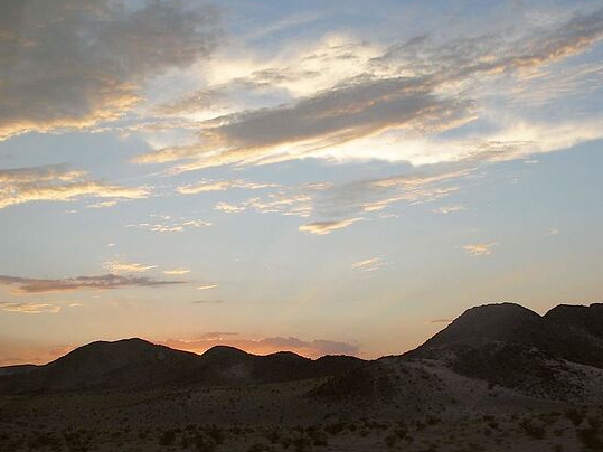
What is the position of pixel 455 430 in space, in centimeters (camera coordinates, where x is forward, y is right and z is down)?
(3822, 852, 1128)

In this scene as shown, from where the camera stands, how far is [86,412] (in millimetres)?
78915

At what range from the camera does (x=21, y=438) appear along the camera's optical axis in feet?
164

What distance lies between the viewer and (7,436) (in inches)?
2010

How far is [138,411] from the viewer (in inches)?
2850

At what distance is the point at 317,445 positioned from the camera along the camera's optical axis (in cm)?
3410

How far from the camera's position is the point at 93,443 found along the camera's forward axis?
41.2 meters

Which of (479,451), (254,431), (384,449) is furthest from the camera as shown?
(254,431)

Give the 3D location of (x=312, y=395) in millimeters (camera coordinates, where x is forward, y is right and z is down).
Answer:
(67541, 1090, 16614)

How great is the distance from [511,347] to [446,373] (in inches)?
433

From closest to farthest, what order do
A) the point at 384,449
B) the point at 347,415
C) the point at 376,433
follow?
1. the point at 384,449
2. the point at 376,433
3. the point at 347,415

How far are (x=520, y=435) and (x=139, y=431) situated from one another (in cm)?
3025

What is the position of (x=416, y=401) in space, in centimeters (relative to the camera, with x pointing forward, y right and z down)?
(6146, 1024, 1558)

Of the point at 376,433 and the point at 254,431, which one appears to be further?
the point at 254,431

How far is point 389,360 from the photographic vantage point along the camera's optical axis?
72.5 metres

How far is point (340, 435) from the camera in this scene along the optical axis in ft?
132

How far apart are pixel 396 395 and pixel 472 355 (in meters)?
16.7

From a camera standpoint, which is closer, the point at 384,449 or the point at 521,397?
the point at 384,449

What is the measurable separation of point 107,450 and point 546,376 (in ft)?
155

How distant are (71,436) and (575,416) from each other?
32.7 meters

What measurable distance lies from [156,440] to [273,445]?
397 inches

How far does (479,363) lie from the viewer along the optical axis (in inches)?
2906

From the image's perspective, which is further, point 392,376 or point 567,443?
point 392,376
